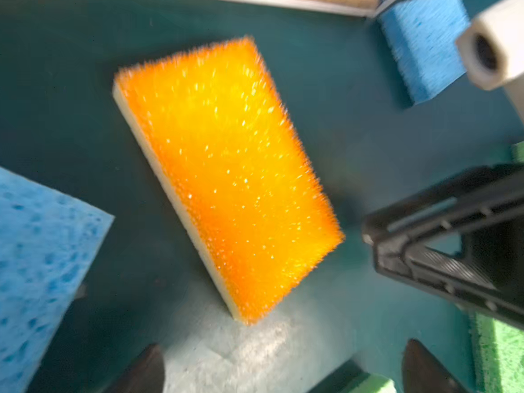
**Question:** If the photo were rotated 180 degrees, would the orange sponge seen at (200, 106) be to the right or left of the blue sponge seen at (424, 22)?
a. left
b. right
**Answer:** b

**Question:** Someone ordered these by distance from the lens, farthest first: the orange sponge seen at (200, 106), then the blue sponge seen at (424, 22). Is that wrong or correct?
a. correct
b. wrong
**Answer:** b

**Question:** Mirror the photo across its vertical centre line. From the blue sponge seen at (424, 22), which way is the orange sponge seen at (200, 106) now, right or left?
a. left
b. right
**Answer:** b

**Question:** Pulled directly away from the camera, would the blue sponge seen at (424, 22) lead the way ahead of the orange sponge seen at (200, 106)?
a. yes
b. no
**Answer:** a

